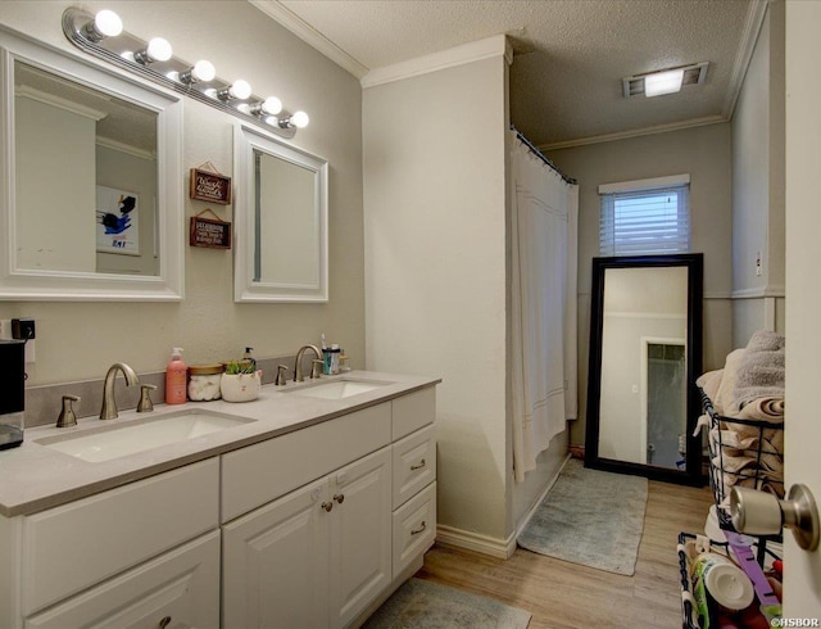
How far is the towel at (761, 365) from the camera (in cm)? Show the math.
Endpoints: (759, 331), (759, 399)
Real size ≈ 17.1 cm
Apparent size = 399 − 331 = 68 px
Focal length ≈ 470 px
Depth = focal length × real size ÷ apparent size = 470 × 17.1 ÷ 68 = 118.2 cm
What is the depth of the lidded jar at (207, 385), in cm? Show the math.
Endpoints: (205, 364), (205, 401)
Real size ≈ 12.9 cm
Apparent size = 401 − 364 = 37 px
Depth = focal length × real size ÷ apparent size = 470 × 12.9 ÷ 37 = 163.9 cm
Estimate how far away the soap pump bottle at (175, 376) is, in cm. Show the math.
Endpoints: (175, 347), (175, 404)
Real size ≈ 19.7 cm
Apparent size = 404 − 347 = 57 px
Depth = focal length × real size ÷ apparent size = 470 × 19.7 ÷ 57 = 162.4 cm
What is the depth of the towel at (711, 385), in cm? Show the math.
Endpoints: (713, 370), (713, 402)
Real size ≈ 10.0 cm
Apparent size = 402 − 370 = 32 px
Depth = focal length × real size ÷ apparent size = 470 × 10.0 ÷ 32 = 146.9 cm
